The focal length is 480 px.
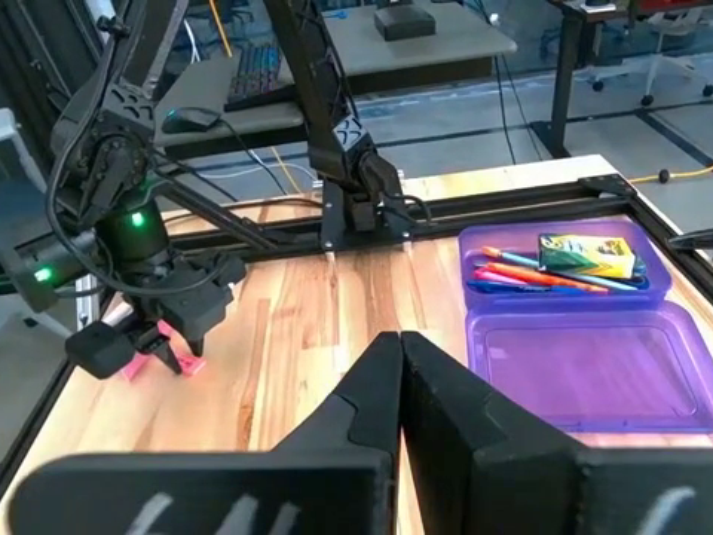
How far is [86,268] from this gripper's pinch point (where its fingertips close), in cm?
33.3

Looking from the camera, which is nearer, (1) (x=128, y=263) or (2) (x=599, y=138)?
(1) (x=128, y=263)

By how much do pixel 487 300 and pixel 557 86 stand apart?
2460mm

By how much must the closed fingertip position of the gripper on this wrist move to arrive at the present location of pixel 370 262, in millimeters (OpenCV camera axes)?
(8, -25, 543)

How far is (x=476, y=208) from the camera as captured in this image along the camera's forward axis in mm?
700

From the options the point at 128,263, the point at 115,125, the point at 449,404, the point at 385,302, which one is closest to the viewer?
the point at 449,404

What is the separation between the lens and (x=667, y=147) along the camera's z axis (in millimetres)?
2551

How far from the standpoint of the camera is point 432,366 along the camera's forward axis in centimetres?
8.5

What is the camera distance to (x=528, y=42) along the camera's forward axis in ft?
10.92

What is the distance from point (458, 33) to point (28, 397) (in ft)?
5.73

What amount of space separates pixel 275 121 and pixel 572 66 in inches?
82.93

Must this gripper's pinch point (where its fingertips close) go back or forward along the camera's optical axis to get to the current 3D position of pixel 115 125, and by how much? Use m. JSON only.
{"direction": "forward", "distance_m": 0.248}

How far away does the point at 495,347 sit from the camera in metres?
0.50

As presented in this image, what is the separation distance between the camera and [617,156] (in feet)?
8.29

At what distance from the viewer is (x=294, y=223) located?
71.6 cm

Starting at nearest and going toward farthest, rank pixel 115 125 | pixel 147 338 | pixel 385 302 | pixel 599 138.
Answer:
pixel 115 125 → pixel 147 338 → pixel 385 302 → pixel 599 138

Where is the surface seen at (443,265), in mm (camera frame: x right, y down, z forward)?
(114, -3, 629)

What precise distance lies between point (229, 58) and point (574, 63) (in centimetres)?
190.1

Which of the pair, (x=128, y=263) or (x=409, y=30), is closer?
(x=128, y=263)

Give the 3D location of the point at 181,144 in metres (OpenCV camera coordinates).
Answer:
(-0.342, -0.241, 0.942)

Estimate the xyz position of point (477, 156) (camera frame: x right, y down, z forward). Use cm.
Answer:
(67.3, -61.4, 266.7)

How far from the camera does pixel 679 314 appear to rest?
48.4 centimetres

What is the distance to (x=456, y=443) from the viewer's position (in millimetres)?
63

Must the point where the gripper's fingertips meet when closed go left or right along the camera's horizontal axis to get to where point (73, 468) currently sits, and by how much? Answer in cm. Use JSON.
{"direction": "left", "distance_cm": 3.1}

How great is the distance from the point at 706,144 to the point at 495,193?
250.3 cm

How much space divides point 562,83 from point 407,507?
2665 mm

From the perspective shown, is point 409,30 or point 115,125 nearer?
point 115,125
